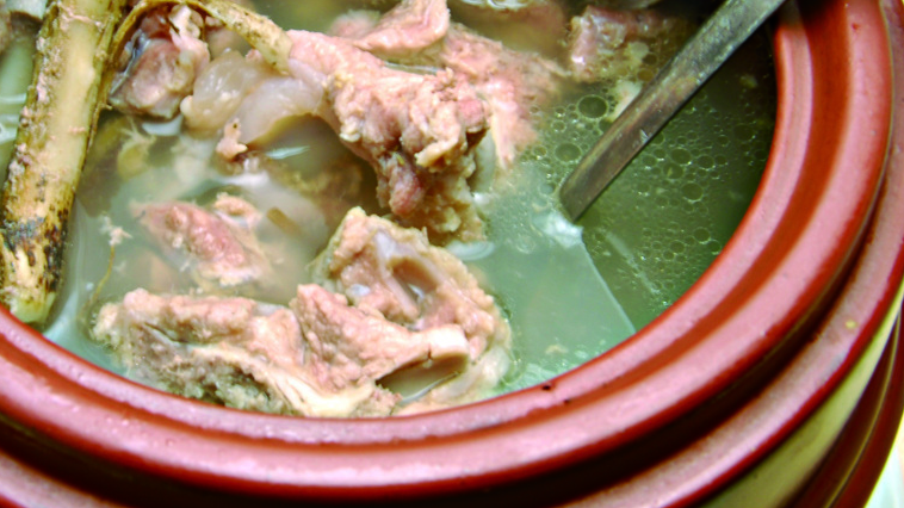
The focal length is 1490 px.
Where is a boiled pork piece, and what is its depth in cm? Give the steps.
Position in the image: (324, 333)
Edge pixels: (105, 344), (506, 321)
Size in pixels = sqrt((506 - 105)^2 + (344 - 321)^2) = 402 px
Actual size: about 7.5 cm
Distance from the camera = focal length * actual size / size in pixels = 1490 * 7.5 / 402 = 27.8 cm
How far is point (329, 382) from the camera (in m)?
0.273
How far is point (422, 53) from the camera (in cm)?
31.6
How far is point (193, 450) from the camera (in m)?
0.216
